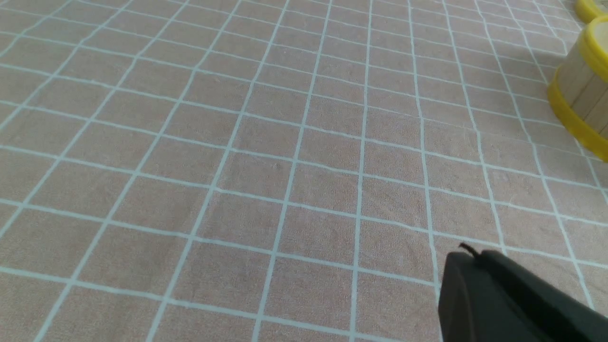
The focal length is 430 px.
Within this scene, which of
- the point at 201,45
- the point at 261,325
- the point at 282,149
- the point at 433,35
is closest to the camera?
the point at 261,325

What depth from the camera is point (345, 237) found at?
27.1cm

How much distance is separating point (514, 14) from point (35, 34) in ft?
1.944

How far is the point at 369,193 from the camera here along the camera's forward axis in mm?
302

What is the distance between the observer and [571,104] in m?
0.400

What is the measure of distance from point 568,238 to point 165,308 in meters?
0.274

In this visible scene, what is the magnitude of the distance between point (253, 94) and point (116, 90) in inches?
4.09

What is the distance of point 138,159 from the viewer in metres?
0.278

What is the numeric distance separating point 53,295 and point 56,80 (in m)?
0.181

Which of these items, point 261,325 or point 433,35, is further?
point 433,35

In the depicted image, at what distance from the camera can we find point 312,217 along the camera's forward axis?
0.903 ft

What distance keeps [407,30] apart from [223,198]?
0.349 m

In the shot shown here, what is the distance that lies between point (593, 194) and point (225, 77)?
1.040ft

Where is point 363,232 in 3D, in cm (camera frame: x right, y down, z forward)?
(3.7, 3.6, 27.7)

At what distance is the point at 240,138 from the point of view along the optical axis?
0.312 metres

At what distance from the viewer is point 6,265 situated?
21.2cm

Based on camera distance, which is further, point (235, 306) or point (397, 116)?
point (397, 116)

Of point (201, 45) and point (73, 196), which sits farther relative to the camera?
point (201, 45)

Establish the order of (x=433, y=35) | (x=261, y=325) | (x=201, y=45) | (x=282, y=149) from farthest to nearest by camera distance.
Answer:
(x=433, y=35) → (x=201, y=45) → (x=282, y=149) → (x=261, y=325)

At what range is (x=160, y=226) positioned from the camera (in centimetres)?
24.6

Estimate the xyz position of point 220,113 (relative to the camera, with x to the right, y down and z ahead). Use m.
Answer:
(-0.066, -0.048, 0.328)

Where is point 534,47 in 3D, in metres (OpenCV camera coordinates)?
(0.286, -0.162, 0.543)

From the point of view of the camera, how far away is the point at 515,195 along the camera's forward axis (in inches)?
12.94
